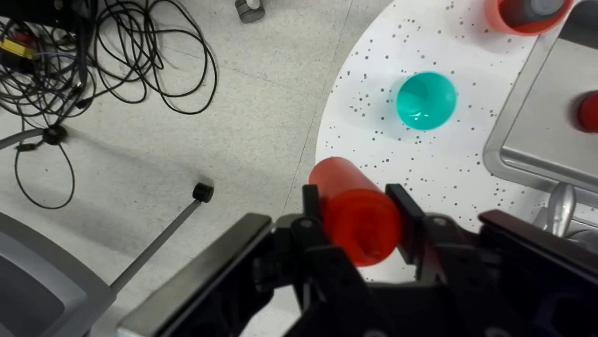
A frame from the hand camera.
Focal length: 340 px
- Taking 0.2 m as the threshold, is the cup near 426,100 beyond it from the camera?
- Yes
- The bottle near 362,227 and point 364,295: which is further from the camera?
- The bottle near 362,227
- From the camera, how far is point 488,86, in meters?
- Approximately 0.332 m
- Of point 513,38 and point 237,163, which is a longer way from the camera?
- Point 237,163
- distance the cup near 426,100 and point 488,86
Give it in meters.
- Approximately 0.088 m
